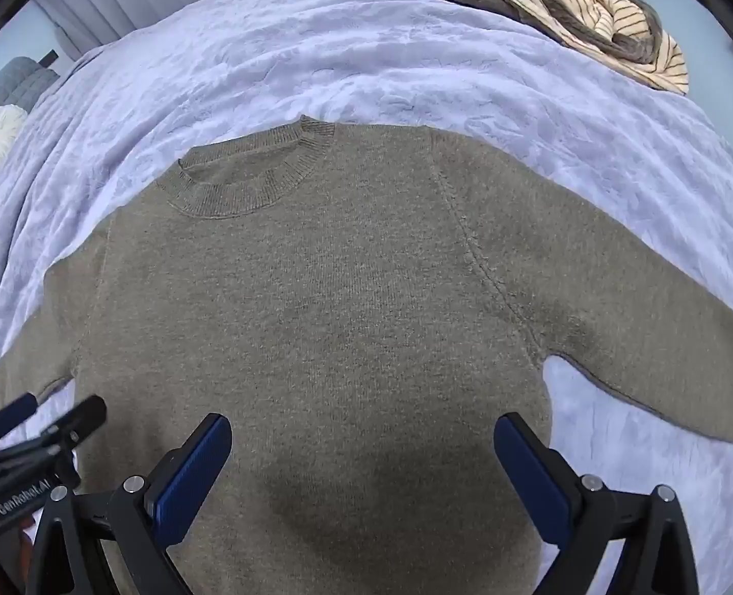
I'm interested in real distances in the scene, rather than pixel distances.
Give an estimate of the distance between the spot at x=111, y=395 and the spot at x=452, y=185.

~313mm

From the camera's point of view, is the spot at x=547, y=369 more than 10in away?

nope

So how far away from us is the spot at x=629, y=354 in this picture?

Maybe 150mm.

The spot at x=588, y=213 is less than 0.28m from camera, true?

yep

